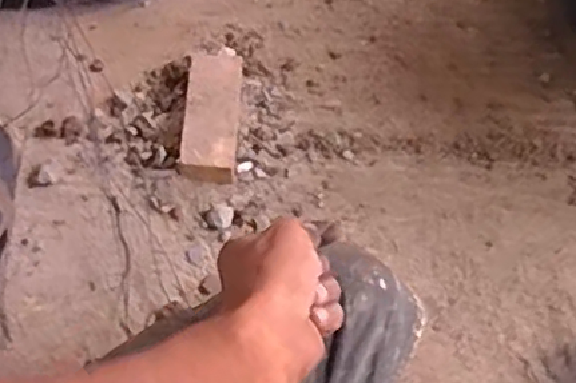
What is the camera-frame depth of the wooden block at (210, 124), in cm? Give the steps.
Edge pixels: (217, 50), (205, 182)
Physical size across the view ≈ 13.8 cm
Size in pixels = √((217 - 205)² + (182 - 50)²) = 133 px
Focal length ≈ 750 px
Depth = focal length × physical size / size in pixels = 750 × 13.8 / 133 = 77.8 cm
